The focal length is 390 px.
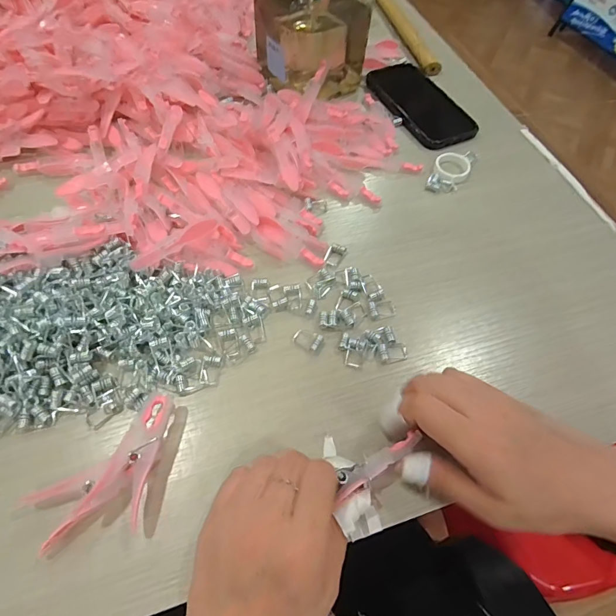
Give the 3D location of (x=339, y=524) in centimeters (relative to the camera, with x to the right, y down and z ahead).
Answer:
(1.8, 12.5, 22.6)

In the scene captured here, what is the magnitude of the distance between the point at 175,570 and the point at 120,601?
0.105ft

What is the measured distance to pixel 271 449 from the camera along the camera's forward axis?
0.891ft

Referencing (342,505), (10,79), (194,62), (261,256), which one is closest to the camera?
(342,505)

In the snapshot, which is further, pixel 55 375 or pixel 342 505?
pixel 55 375

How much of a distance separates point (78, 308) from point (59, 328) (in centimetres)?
1.9

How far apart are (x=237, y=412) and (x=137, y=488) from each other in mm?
78

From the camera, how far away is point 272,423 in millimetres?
281

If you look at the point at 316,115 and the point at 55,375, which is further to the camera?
the point at 316,115

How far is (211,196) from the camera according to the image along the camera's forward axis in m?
0.361

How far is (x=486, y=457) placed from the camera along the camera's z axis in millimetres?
209

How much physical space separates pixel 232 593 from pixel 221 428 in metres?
0.106

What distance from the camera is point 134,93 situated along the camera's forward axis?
1.369ft

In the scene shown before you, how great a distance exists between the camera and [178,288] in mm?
314

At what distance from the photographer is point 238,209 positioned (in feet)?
1.176

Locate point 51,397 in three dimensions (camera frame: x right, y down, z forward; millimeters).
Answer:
(-180, 63, 274)

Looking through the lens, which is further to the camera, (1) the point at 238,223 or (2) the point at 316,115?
(2) the point at 316,115

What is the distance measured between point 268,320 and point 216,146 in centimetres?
20.1

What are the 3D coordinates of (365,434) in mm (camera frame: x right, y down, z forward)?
(40, 88, 273)

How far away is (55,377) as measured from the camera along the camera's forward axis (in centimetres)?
27.7

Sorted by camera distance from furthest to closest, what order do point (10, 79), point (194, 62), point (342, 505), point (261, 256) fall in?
1. point (194, 62)
2. point (10, 79)
3. point (261, 256)
4. point (342, 505)

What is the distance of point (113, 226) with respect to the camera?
331 mm

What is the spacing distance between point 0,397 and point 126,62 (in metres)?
0.377
